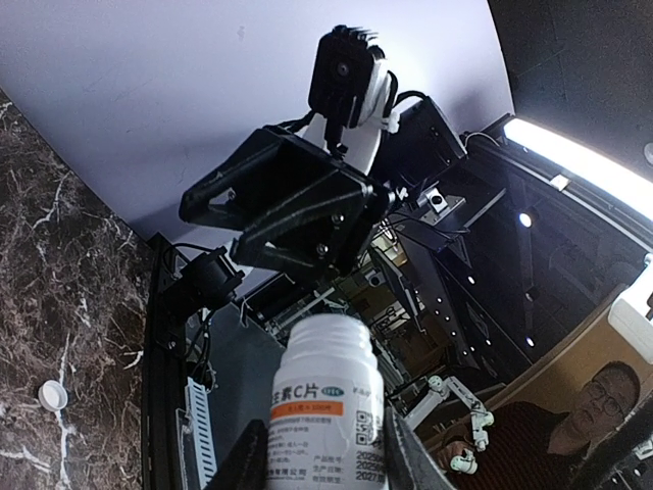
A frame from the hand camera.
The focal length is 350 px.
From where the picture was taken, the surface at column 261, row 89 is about 626 millimeters away.
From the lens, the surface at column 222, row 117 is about 634 millimeters away.
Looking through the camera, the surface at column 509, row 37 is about 2391 millimeters away.
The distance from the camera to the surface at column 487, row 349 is 5583 millimeters.
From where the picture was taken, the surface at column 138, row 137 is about 593 millimeters away.
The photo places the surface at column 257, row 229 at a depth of 151 millimeters.
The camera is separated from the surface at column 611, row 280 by 2494 millimeters.
